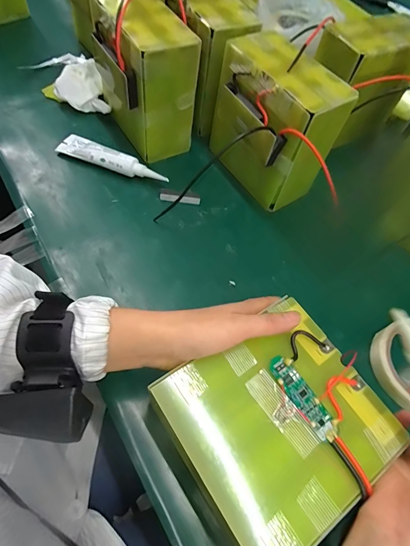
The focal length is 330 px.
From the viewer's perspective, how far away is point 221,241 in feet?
1.329

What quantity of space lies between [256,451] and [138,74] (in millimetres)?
381

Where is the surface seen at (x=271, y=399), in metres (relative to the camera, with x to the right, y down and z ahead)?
(0.050, 0.094, 0.242)

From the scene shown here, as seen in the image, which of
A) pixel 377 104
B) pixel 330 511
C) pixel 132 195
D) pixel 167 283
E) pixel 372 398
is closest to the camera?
pixel 330 511

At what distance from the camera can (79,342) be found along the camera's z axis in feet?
0.748

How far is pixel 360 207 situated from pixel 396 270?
100 mm

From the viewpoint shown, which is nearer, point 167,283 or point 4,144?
point 167,283

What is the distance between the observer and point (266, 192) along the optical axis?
424mm

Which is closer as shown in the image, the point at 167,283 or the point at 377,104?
the point at 167,283

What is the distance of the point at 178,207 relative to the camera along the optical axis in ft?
1.366

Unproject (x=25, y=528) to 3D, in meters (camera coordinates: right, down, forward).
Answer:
(-0.168, 0.239, 0.305)

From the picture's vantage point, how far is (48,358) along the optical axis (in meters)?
0.228

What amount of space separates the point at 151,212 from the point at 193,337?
21.9cm

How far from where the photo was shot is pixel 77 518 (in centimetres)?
35.8

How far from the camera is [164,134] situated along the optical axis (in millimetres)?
432

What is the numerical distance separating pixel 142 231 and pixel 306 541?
322 mm

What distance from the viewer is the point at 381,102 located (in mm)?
487

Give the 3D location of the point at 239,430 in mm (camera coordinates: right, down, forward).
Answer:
(24, 112, 231)

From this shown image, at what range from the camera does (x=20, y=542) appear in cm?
28.8

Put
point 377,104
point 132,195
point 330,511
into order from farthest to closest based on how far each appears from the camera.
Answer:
1. point 377,104
2. point 132,195
3. point 330,511

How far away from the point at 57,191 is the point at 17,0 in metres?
0.430

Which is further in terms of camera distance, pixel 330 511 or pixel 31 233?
pixel 31 233

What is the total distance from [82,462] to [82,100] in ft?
1.618
